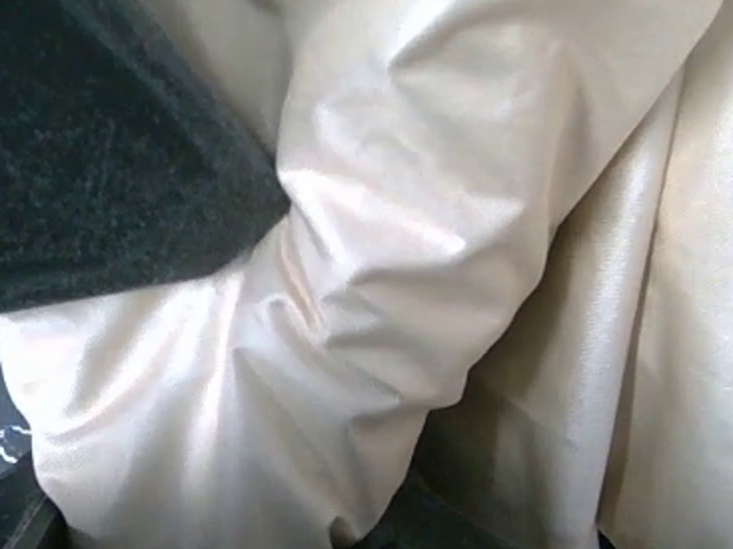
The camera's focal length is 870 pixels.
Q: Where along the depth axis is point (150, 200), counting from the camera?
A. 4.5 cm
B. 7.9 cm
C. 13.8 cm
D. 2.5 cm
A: B. 7.9 cm
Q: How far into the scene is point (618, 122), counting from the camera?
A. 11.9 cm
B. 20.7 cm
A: A. 11.9 cm
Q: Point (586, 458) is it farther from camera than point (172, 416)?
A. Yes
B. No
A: A. Yes
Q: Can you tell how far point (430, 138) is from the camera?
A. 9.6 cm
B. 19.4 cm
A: A. 9.6 cm
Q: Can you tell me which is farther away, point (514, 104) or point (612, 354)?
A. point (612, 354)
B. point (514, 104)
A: A. point (612, 354)
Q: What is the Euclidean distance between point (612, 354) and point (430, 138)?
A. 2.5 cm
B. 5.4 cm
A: B. 5.4 cm
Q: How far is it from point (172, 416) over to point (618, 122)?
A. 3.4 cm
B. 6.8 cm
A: B. 6.8 cm
